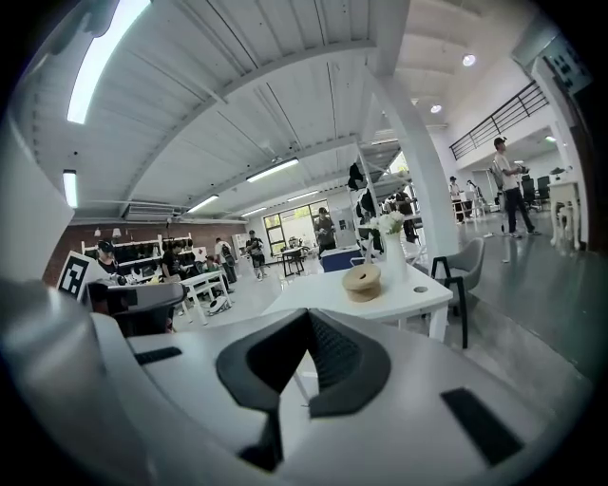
Q1. Say the depth of the point at <356, 271>.
A1. approx. 0.65 m

Q2. Is it the case that the point at <210, 161> is closer to the camera than the point at <291, 246>? Write 1 for yes and 0 for no.
A2. 1

Q3. how far is the point at <291, 246> from the point at <185, 154> in real life
A3. approx. 3.58 m

Q4. Now determine: the point at <237, 311> or the point at <377, 115>, which is farther from the camera?
A4. the point at <237, 311>

Q5. Find the distance between the point at <185, 154> and the camera.
A5. approx. 1.75 m

Q6. i need the depth for the point at <396, 275>
A6. approx. 0.59 m

